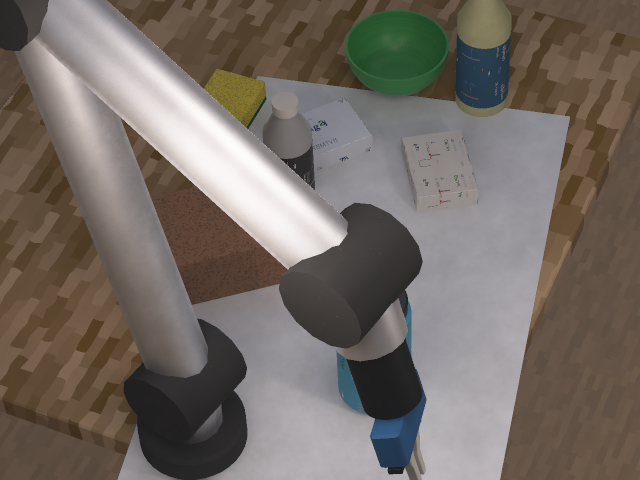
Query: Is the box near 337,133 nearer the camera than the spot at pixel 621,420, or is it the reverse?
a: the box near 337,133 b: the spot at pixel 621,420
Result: a
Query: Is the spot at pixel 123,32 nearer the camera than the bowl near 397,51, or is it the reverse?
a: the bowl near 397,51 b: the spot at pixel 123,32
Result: b
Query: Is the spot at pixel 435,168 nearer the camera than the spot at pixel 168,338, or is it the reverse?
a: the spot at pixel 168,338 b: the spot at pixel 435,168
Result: a
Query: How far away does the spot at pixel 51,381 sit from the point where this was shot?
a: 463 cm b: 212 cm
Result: b
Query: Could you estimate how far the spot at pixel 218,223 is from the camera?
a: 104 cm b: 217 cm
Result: b
